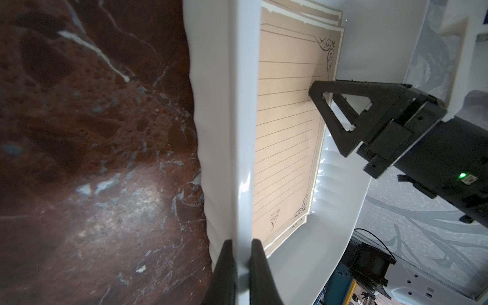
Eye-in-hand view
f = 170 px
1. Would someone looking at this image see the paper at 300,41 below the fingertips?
No.
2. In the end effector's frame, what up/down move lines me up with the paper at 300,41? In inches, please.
The gripper should go 4.0 in up.
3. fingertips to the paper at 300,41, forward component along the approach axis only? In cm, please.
Still 11.9 cm.
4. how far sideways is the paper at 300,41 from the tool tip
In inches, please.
I'd say 2.1 in right.
